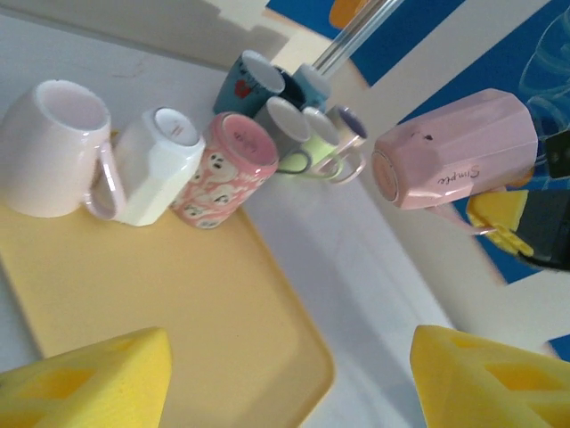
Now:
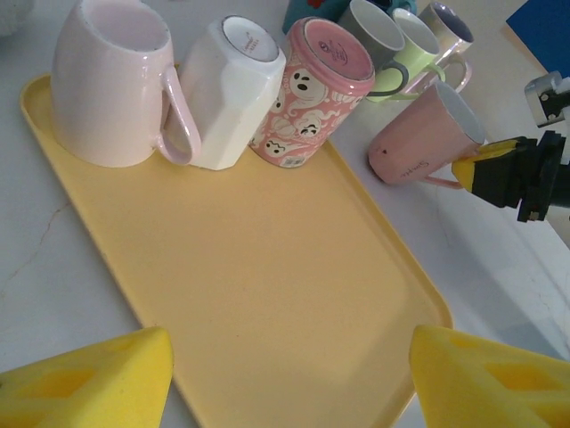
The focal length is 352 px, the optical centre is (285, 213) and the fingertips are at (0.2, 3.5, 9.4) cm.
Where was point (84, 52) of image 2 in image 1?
[31, 123]
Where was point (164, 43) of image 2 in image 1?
[102, 124]
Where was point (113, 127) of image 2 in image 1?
[46, 184]
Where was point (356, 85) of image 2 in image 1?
[261, 169]
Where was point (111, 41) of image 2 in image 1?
[57, 119]
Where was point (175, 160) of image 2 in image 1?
[99, 215]
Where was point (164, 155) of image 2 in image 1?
[89, 210]
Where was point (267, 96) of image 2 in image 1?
[186, 172]
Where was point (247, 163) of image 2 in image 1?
[166, 222]
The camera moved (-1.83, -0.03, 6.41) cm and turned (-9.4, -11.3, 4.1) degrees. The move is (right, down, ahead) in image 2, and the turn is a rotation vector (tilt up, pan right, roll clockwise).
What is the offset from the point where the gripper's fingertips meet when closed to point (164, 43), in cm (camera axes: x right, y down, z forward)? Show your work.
In image 1: (102, 124)
Lens distortion: small
Without the rotation = (102, 124) rotated by (9.4, 11.3, -4.1) degrees = (169, 80)
Shift in y = 80 - 43 = 37 px
Pixels from centre = 80 - 213 = -133 px
Depth = (focal length * move down - pixels from centre * move ahead) / shift = (352 * (-0.03) - (-133) * 6.41) / 37 = (-10.56 - (-852.53)) / 37 = 841.97 / 37 = 22.8 cm
Right of the camera ≈ -7.9 cm
Down from the camera ≈ -11.2 cm
From the fingertips = (right, down, depth) - fingertips = (-7.9, -11.2, 22.8) - (0.2, 3.5, 9.4) = (-8.1, -14.7, 13.4) cm
If I closed now, would that point be between the fingertips? no
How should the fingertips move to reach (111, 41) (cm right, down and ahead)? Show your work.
In image 1: (57, 119)
Lens distortion: small
Without the rotation = (57, 119) rotated by (9.4, 11.3, -4.1) degrees = (129, 81)
Shift in y = 81 - 41 = 40 px
Pixels from centre = 81 - 213 = -132 px
Depth = (focal length * move down - pixels from centre * move ahead) / shift = (352 * (-0.03) - (-132) * 6.41) / 40 = (-10.56 - (-846.12)) / 40 = 835.56 / 40 = 20.9 cm
Right of the camera ≈ -10.5 cm
Down from the camera ≈ -10.4 cm
From the fingertips = (right, down, depth) - fingertips = (-10.5, -10.4, 20.9) - (0.2, 3.5, 9.4) = (-10.7, -13.9, 11.5) cm
If I closed now, would that point be between the fingertips? no
